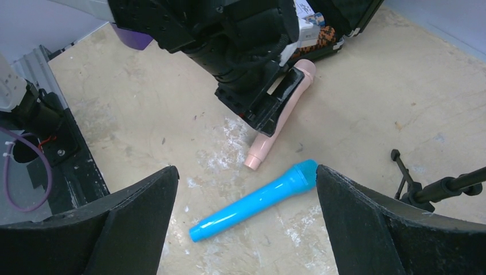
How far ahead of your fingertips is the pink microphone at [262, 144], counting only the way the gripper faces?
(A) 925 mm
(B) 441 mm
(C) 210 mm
C
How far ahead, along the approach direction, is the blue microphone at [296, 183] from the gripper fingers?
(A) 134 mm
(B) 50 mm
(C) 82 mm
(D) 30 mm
A
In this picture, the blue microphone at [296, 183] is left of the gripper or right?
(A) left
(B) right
B
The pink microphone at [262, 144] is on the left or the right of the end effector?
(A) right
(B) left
A
